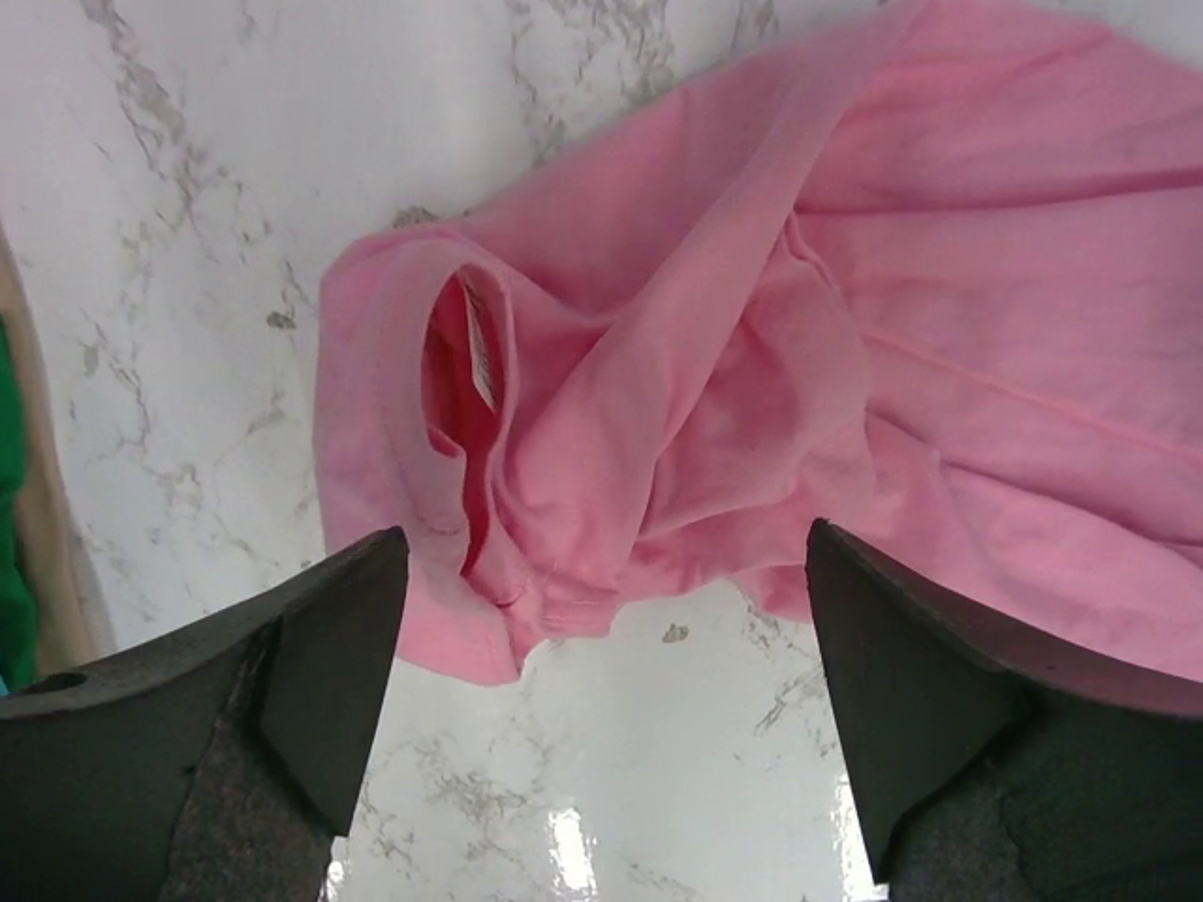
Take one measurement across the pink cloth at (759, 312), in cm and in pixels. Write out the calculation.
Physical size ≈ 18.8 cm
Edge pixels: (758, 56), (761, 604)
Size in the image = √((761 - 758)² + (604 - 56)²) = 548 px
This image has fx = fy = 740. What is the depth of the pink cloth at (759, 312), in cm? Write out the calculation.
Distance from the camera = focal length × physical size / size in the image = 740 × 18.8 / 548 = 25.4 cm
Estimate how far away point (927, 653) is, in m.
0.09
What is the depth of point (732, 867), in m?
0.32
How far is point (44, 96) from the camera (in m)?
0.25
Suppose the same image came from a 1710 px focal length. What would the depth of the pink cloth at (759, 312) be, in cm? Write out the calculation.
Distance from the camera = focal length × physical size / size in the image = 1710 × 18.8 / 548 = 58.7 cm
